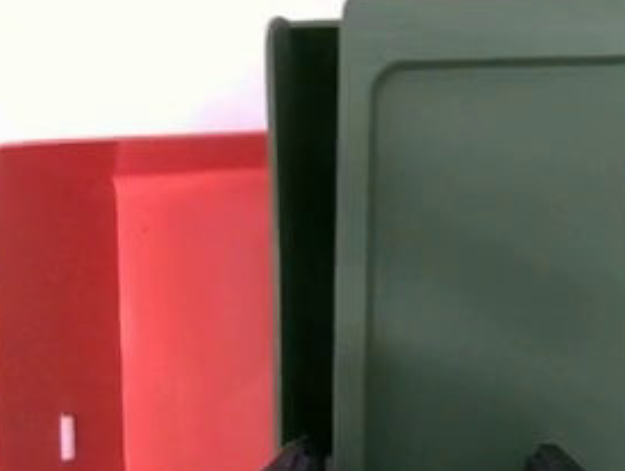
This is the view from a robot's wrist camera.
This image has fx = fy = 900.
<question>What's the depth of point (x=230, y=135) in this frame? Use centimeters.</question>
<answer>26 cm.</answer>
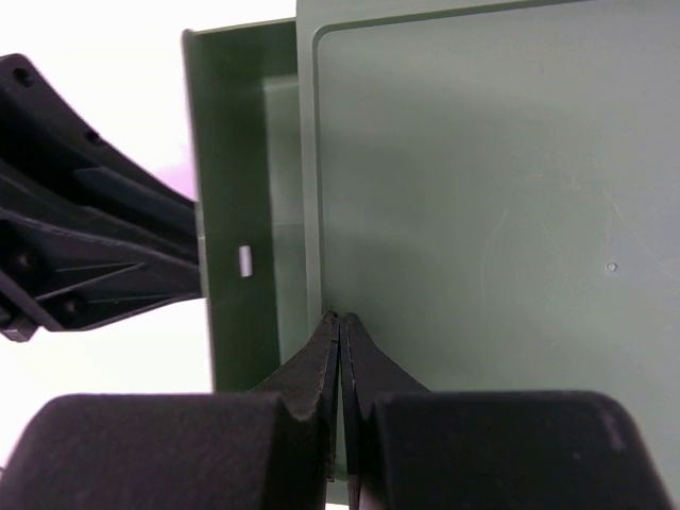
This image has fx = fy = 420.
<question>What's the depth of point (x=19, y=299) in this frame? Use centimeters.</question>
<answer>18 cm.</answer>
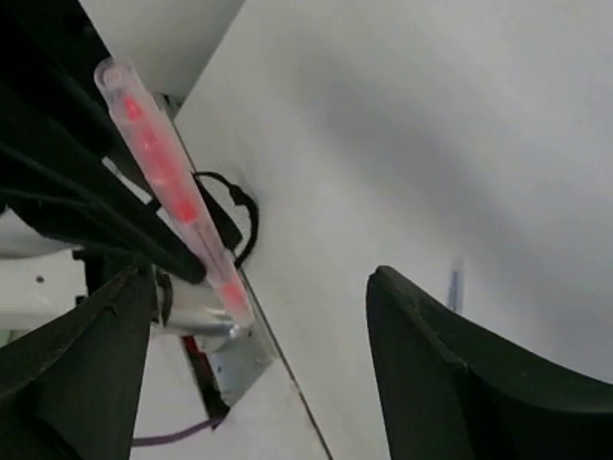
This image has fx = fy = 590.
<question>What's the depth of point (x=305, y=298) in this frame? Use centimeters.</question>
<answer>55 cm.</answer>
